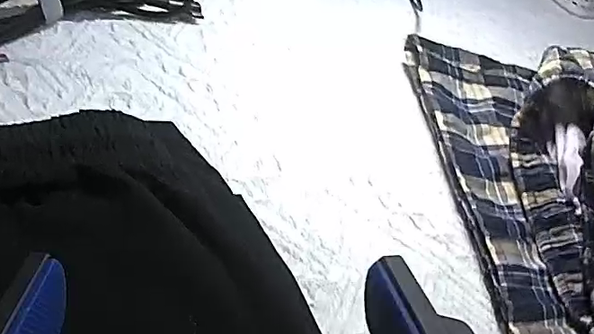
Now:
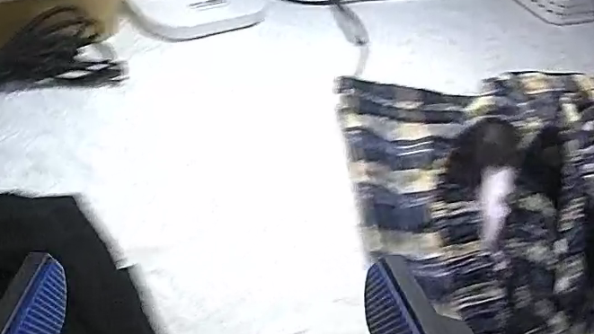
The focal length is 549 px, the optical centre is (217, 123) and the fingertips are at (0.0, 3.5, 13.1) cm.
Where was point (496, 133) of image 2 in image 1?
[563, 93]
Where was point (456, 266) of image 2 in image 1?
[536, 211]
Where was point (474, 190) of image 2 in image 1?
[547, 145]
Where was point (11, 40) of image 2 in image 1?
out of view
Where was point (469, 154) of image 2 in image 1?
[540, 112]
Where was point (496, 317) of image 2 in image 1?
[578, 257]
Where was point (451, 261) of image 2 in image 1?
[530, 207]
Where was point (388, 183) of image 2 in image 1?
[465, 134]
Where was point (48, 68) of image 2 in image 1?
[122, 0]
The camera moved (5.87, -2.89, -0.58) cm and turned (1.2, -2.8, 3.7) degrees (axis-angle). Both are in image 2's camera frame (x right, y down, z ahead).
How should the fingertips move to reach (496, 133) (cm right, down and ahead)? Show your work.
Match in image 1: (563, 93)
Lens distortion: too large to triangulate
Depth by eye ≈ 24.8 cm
Right of the camera ≈ 13.9 cm
Down from the camera ≈ 0.5 cm
Offset = (right, down, depth) - fingertips = (13.9, 0.5, 24.8) - (0.0, 3.5, 13.1) = (13.9, -3.0, 11.7) cm
Would the fingertips close on that exact spot? no
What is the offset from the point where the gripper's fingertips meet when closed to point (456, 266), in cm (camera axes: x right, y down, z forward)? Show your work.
Match in image 1: (536, 211)
Lens distortion: too large to triangulate
Depth by eye ≈ 23.2 cm
Right of the camera ≈ 11.1 cm
Down from the camera ≈ 6.6 cm
Offset = (right, down, depth) - fingertips = (11.1, 6.6, 23.2) - (0.0, 3.5, 13.1) = (11.1, 3.1, 10.1) cm
Would the fingertips close on that exact spot? no
